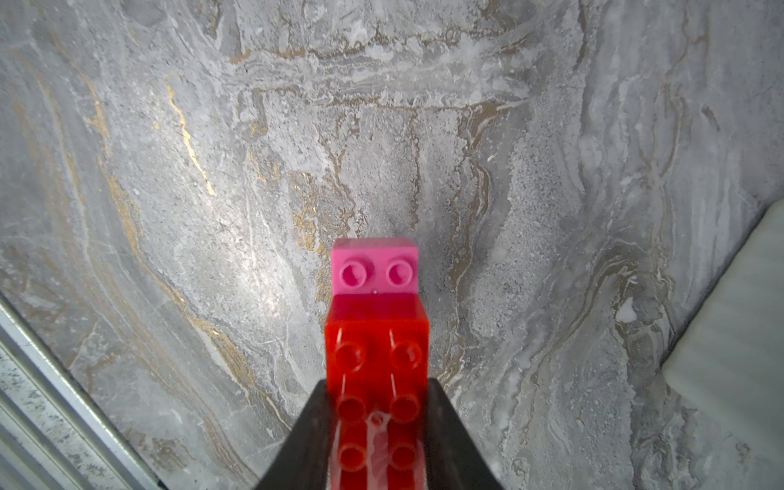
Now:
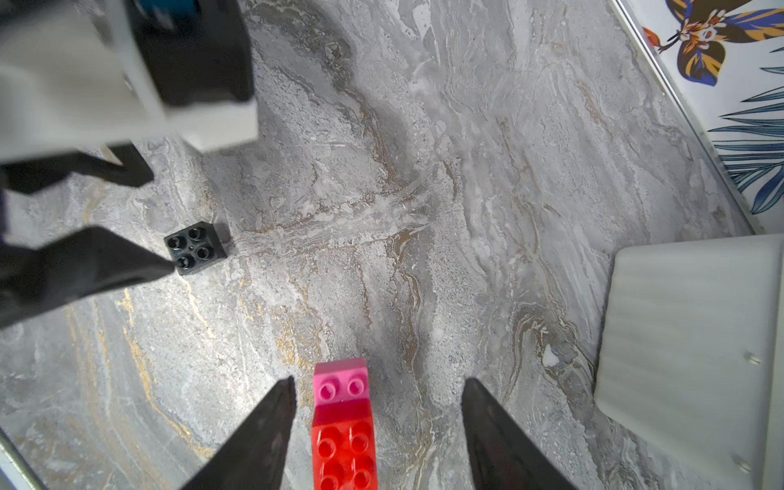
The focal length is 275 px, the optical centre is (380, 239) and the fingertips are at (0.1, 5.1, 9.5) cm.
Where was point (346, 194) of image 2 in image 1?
[418, 23]
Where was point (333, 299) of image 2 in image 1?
[374, 179]
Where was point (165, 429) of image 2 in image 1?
[155, 290]
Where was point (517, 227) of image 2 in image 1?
[651, 133]
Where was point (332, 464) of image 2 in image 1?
[358, 380]
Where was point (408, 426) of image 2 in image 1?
[436, 349]
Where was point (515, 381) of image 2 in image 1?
[575, 330]
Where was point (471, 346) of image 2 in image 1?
[536, 277]
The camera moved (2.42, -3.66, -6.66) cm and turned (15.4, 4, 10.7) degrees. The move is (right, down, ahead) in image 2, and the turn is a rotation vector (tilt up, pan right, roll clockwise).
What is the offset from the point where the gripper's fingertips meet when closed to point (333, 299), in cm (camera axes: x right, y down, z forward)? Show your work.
Match in image 1: (374, 179)
Lens distortion: small, but non-square pixels can throw off triangulation
Estimated depth: about 25.6 cm
Right of the camera: about -4.3 cm
Down from the camera: about 5.2 cm
Offset = (right, down, depth) - fingertips = (-4.3, 5.2, 25.6) - (0.1, 5.1, 9.5) = (-4.4, 0.1, 16.1) cm
Would the fingertips close on that exact spot? no
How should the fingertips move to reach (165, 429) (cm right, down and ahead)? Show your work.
Match in image 1: (155, 290)
Lens distortion: small
With the camera's turn undone = (155, 290) rotated by (-15.4, -4, -10.7) degrees = (114, 432)
Shift in x = 114 - 165 = -51 px
Pixels from centre = 114 - 380 = -266 px
Depth = (focal length * move right - pixels from centre * move ahead) / shift = (275 * 2.42 - (-266) * (-6.66)) / (-51) = (665.5 - 1771.56) / (-51) = -1106.06 / (-51) = 21.7 cm
Right of the camera: about -17.0 cm
Down from the camera: about 14.1 cm
Offset = (right, down, depth) - fingertips = (-17.0, 14.1, 21.7) - (0.1, 5.1, 9.5) = (-17.1, 9.0, 12.2) cm
Would the fingertips close on that exact spot? no
